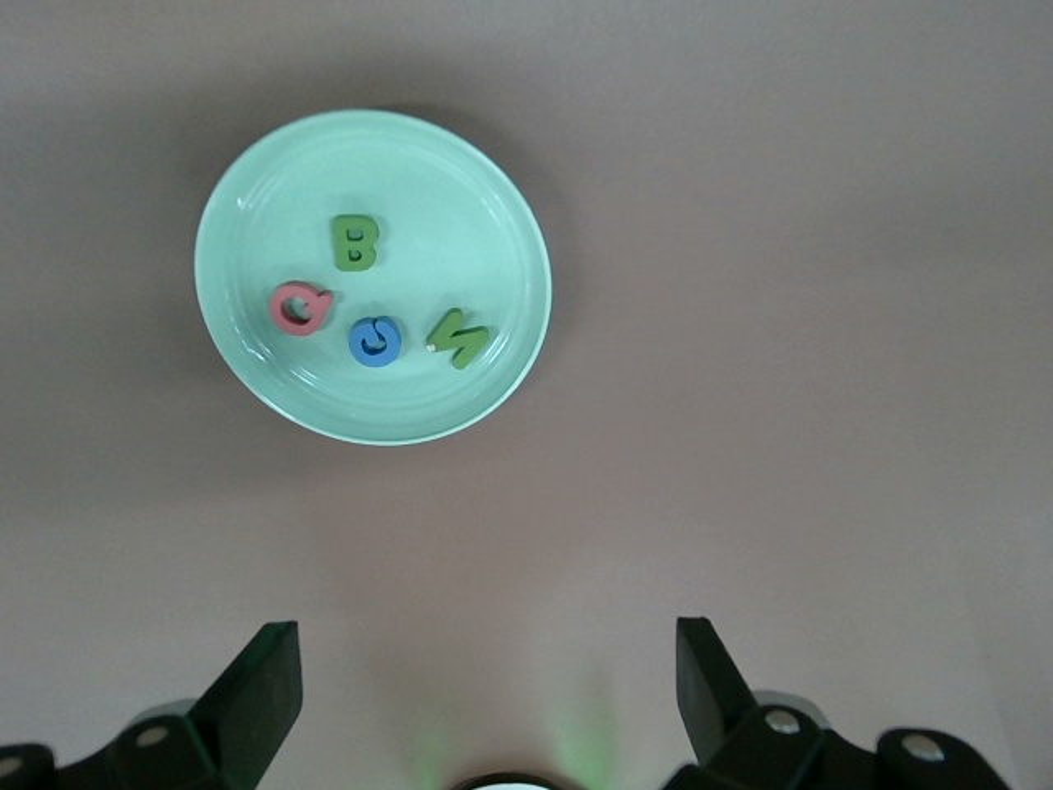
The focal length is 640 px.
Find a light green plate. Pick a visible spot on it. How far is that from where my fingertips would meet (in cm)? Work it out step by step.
Where the fingertips would meet: at (488, 629), depth ≈ 16.4 cm
Light green plate: at (463, 246), depth ≈ 37.2 cm
Ahead = object depth - fingertip depth = 37.2 - 16.4 = 20.8 cm
Right of the fingertips ≈ -2.8 cm
Down from the fingertips ≈ -14.8 cm
Distance = √(ahead² + right² + down²) = √(20.8² + (-2.8)² + (-14.8)²) = 25.7 cm
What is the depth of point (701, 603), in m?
0.536
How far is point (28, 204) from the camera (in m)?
0.344
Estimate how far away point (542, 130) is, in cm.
34.8
